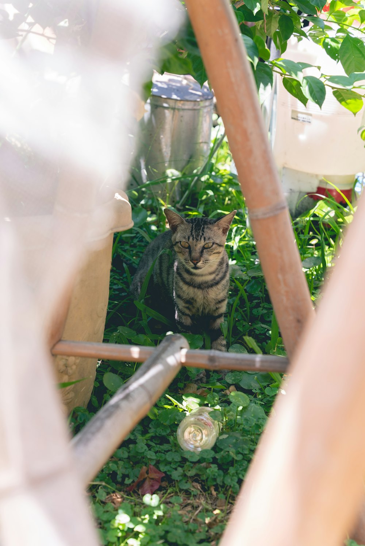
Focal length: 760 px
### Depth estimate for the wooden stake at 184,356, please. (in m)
1.33 m.

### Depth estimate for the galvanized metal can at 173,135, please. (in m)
2.72 m.

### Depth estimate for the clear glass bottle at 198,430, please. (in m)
1.56 m.

